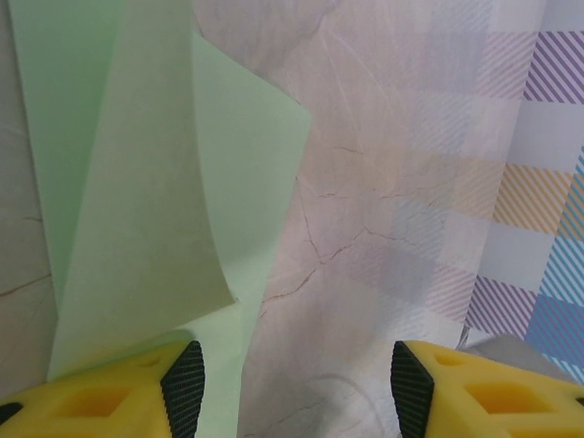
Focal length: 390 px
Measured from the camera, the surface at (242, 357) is 12.1 centimeters away.
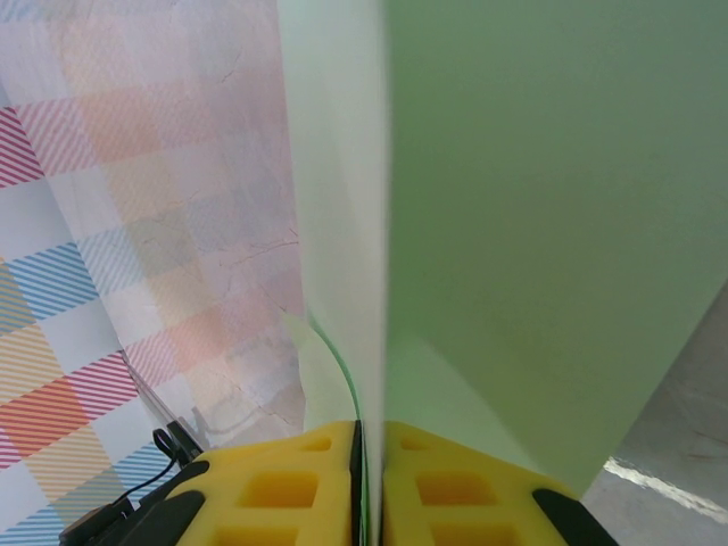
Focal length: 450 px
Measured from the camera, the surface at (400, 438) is 7.9 centimeters away.
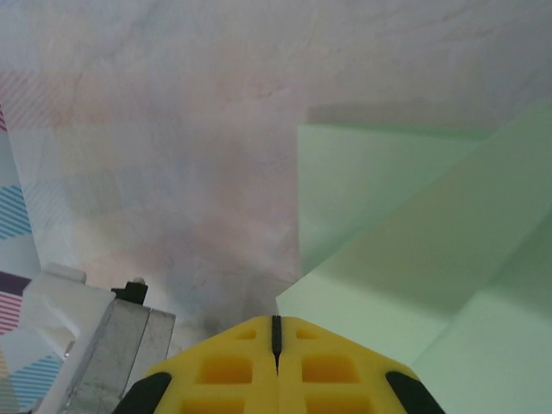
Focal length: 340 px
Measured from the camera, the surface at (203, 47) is 15.3 centimeters away.
